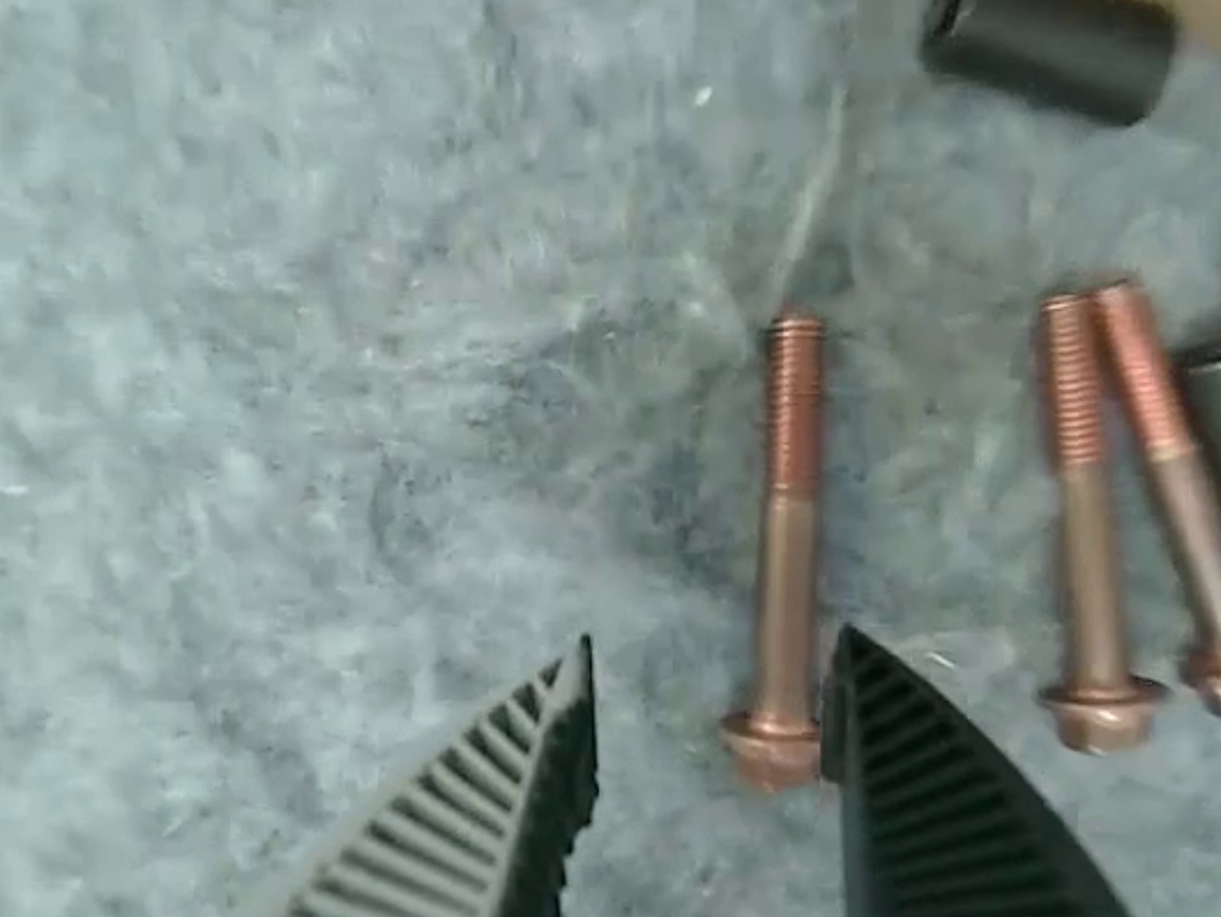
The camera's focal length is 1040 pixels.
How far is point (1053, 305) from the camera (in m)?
0.162
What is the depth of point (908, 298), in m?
0.163
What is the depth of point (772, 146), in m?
0.159
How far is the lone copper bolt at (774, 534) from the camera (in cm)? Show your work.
Real size ~ 7.3 cm
Edges: (770, 786), (778, 319)
Size in pixels = sqrt((778 - 770)**2 + (786 - 319)**2) = 467 px
Distance from the camera = focal length * real size / size in pixels = 1040 * 7.3 / 467 = 16.3 cm
